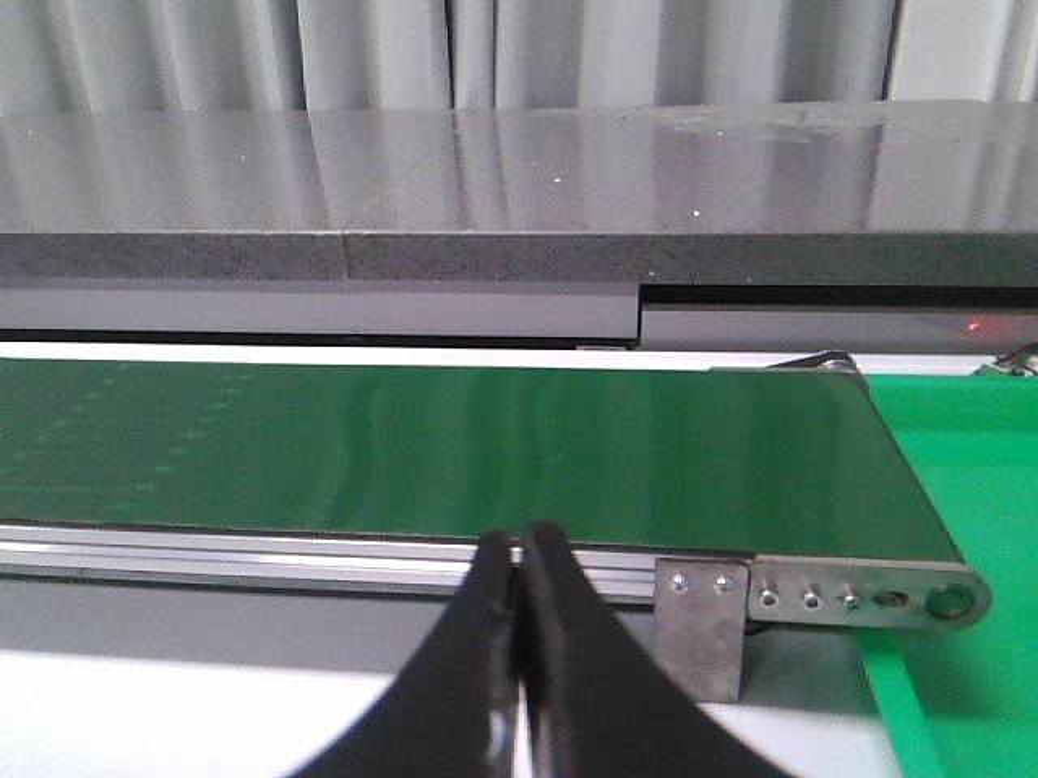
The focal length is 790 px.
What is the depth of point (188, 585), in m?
0.37
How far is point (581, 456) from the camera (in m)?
0.35
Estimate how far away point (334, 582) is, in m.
0.32
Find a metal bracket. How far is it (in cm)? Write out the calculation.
Location: (701, 592)
Edge pixels: (656, 630), (743, 630)
Size in the image = 743 − 656 = 87 px
Physical size ≈ 3.2 cm
Distance = focal length × physical size / size in the image = 790 × 3.2 / 87 = 29.1 cm
